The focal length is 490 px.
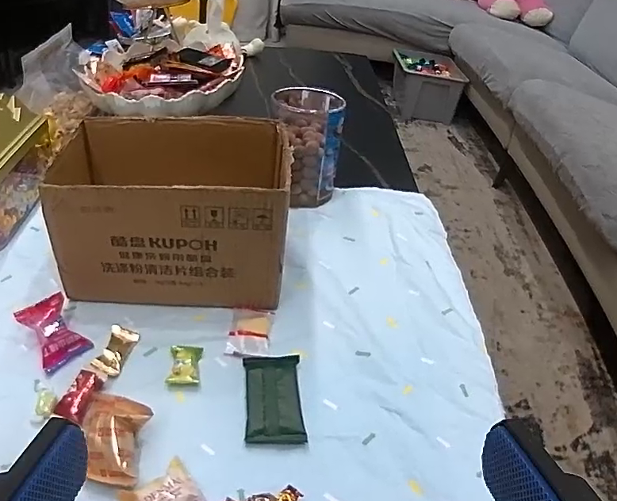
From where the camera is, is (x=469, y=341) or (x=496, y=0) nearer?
(x=469, y=341)

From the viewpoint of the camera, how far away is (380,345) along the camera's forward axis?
487mm

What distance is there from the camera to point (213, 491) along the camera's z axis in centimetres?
35.0

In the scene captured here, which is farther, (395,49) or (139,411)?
(395,49)

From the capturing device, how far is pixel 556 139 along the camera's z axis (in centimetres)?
109.9

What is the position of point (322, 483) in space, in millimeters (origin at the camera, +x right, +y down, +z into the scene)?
(13, 189, 367)

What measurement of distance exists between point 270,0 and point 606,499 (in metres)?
2.721

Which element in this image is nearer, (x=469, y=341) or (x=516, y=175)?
(x=469, y=341)

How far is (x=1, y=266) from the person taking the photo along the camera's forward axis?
0.515 meters

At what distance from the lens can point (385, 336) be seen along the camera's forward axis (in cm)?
49.6

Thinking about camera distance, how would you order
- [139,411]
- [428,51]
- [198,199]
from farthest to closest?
1. [428,51]
2. [198,199]
3. [139,411]

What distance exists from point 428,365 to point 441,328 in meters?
0.056

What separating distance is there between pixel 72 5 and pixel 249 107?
1.795m

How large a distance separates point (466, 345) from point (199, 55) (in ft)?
2.111

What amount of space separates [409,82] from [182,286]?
160.2 cm

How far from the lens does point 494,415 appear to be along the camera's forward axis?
0.430m

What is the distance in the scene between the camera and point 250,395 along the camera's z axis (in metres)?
0.419

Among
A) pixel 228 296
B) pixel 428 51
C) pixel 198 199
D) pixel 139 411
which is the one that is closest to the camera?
pixel 139 411

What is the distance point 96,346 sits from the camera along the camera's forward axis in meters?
0.447

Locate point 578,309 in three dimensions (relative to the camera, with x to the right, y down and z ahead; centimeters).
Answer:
(71.6, 14.7, 114.8)

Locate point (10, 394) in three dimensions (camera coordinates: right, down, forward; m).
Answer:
(-0.281, 0.134, 0.387)

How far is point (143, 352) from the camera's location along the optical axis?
1.476 feet

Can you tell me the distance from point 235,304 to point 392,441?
21.1cm
